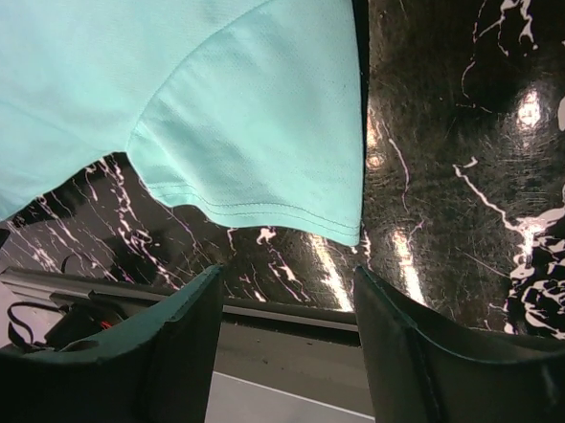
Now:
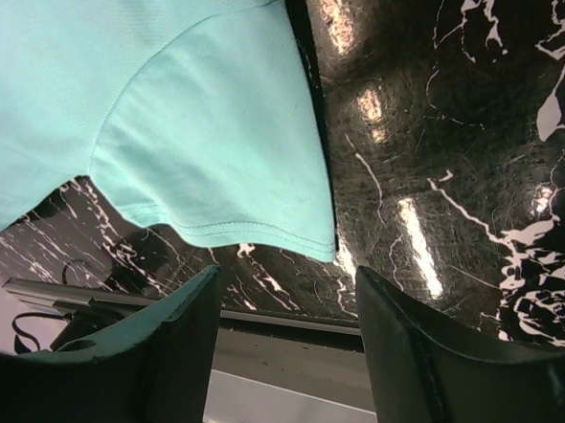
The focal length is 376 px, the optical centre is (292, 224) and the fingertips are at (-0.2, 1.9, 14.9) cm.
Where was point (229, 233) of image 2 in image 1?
[257, 213]
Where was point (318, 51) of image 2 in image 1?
[370, 39]
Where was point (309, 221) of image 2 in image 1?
[338, 203]
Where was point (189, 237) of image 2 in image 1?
[217, 217]
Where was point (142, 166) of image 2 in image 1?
[182, 142]
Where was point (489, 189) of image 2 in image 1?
[509, 177]
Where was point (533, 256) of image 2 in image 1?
[544, 243]
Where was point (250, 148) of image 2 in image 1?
[292, 128]
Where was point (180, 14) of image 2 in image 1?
out of view
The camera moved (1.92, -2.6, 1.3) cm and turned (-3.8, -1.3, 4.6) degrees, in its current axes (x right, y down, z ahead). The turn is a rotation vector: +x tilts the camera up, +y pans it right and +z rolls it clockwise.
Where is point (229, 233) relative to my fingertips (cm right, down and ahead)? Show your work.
In image 1: (257, 213)
Lens distortion: small
Corrected for the turn = (257, 213) rotated by (3.8, 1.3, -4.6) degrees = (264, 191)
Parallax in y = 191 - 233 = -42 px
Pixels from centre = 191 - 224 = -33 px
Depth = (focal length * move down - pixels from centre * move ahead) / parallax = (376 * (-2.6) - (-33) * 1.3) / (-42) = (-977.6 - (-42.9)) / (-42) = -934.7 / (-42) = 22.3 cm
Right of the camera = (x - centre x) * depth / focal length = (229 - 292) * 22.3 / 376 = -3.7 cm
Down from the camera = (y - centre y) * depth / focal length = (233 - 224) * 22.3 / 376 = 0.5 cm
From the fingertips = (right, down, depth) - fingertips = (-3.7, 0.5, 22.3) - (-0.2, 1.9, 14.9) = (-3.5, -1.4, 7.4) cm
Between the fingers? no
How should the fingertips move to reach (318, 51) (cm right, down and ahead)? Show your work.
In image 1: (370, 39)
Lens distortion: small
Corrected for the turn = (370, 39) rotated by (3.8, 1.3, -4.6) degrees = (365, 0)
Parallax in y = 0 - 51 = -51 px
Pixels from centre = 0 - 224 = -224 px
Depth = (focal length * move down - pixels from centre * move ahead) / parallax = (376 * (-2.6) - (-224) * 1.3) / (-51) = (-977.6 - (-291.2)) / (-51) = -686.4 / (-51) = 13.5 cm
Right of the camera = (x - centre x) * depth / focal length = (318 - 292) * 13.5 / 376 = 0.9 cm
Down from the camera = (y - centre y) * depth / focal length = (51 - 224) * 13.5 / 376 = -6.2 cm
From the fingertips = (right, down, depth) - fingertips = (0.9, -6.2, 13.5) - (-0.2, 1.9, 14.9) = (1.1, -8.1, -1.4) cm
Between the fingers? no
